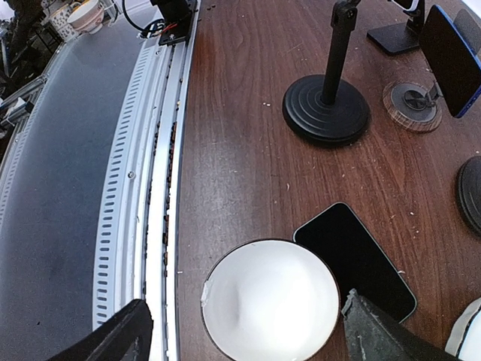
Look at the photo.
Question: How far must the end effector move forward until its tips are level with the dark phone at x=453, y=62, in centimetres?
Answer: ~16.8 cm.

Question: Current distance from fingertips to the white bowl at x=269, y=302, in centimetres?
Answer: ~11.4 cm.

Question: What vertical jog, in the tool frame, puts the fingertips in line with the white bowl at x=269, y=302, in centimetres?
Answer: 8.5 cm down.

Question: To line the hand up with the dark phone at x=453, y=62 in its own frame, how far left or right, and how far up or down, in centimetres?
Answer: 22.9 cm right, 12.7 cm up.

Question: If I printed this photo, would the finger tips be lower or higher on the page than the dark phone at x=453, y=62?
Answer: Lower.

